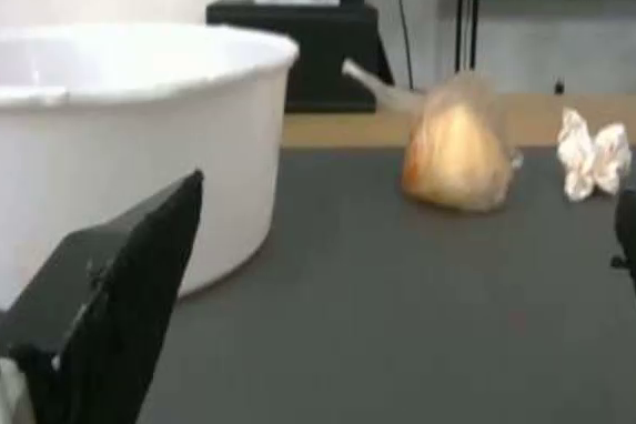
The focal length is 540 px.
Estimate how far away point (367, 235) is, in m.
0.352
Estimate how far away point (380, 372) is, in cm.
23.9
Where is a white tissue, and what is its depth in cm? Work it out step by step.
Position in the image: (597, 161)
Edge pixels: (558, 155), (631, 155)
Apparent span = 631 - 558 = 73 px
Actual span ≈ 5.6 cm
Distance = focal length · actual span / apparent span = 540 · 5.6 / 73 = 41.4 cm
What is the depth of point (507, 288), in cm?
30.3
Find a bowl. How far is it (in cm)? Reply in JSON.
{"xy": [42, 130], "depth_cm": 21.8}
